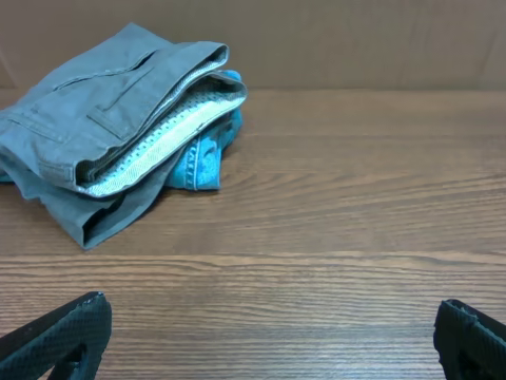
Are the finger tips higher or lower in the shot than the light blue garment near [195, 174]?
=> Lower.
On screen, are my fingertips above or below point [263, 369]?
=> Above.
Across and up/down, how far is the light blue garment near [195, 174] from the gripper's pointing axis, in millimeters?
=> Left: 85 mm / down: 72 mm.
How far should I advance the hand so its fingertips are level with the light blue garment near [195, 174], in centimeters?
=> About 26.3 cm.
